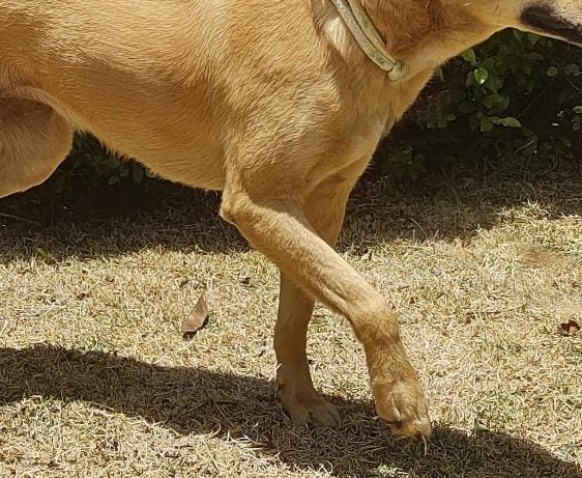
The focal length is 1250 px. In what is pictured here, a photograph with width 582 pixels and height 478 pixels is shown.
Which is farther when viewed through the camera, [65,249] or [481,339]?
[65,249]

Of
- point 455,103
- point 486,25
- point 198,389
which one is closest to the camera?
point 486,25

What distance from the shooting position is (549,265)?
572 cm

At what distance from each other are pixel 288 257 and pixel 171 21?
865 millimetres

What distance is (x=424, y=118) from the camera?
646 cm

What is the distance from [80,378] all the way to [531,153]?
133 inches

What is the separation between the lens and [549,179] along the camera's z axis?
6811 mm

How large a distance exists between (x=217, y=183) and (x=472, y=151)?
3202 millimetres

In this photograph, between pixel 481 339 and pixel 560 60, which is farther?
pixel 560 60

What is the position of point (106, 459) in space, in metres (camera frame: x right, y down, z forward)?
(-0.57, 0.68, 3.89)

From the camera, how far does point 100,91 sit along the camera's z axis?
4031 millimetres

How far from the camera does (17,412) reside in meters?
4.18

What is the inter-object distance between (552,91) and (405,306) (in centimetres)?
236

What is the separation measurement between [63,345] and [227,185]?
1250 mm

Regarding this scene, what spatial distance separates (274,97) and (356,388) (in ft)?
4.06

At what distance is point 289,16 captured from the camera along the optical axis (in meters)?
3.82

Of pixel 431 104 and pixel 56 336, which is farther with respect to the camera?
pixel 431 104

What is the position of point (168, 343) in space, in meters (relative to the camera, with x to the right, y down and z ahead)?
(-0.47, 0.40, 4.83)

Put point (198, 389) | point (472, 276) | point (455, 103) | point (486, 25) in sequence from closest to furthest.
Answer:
point (486, 25) < point (198, 389) < point (472, 276) < point (455, 103)

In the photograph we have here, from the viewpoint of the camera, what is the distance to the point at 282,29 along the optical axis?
150 inches

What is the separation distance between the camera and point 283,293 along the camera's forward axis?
4250 millimetres

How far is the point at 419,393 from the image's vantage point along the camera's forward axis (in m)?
3.68

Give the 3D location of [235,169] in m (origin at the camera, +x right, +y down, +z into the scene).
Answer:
(-0.17, -0.21, 3.84)
